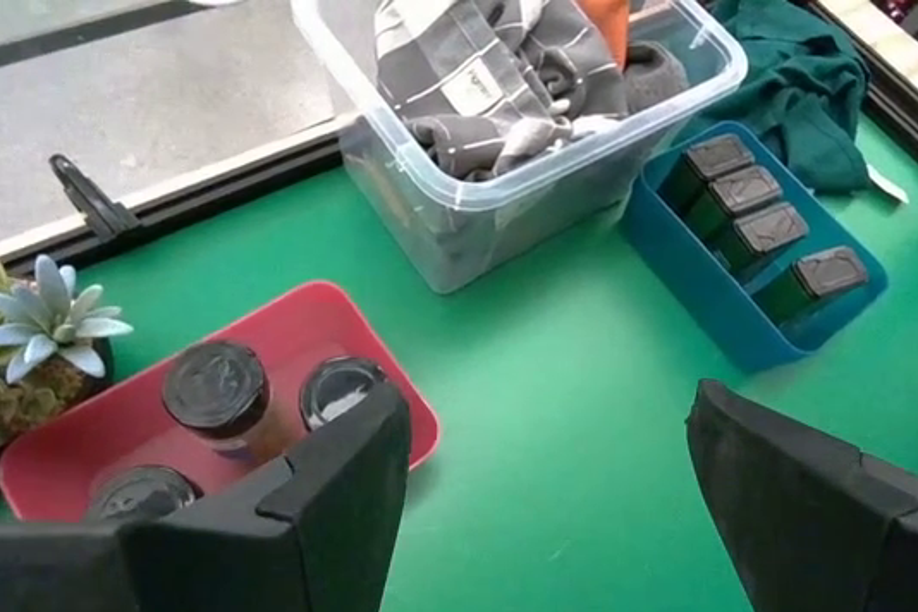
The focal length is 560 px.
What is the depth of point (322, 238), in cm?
42.3
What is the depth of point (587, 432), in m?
0.398
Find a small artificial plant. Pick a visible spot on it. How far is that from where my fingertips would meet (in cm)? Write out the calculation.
Where the fingertips would meet: at (548, 412), depth: about 11.0 cm
Small artificial plant: at (28, 327), depth: about 26.6 cm
Forward = object depth - fingertip depth = 26.6 - 11.0 = 15.6 cm
Right of the fingertips: about -23.6 cm
Down from the fingertips: about -1.3 cm
Straight-line distance = sqrt(forward^2 + right^2 + down^2) = sqrt(15.6^2 + (-23.6)^2 + (-1.3)^2) = 28.3 cm
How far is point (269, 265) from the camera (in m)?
0.405
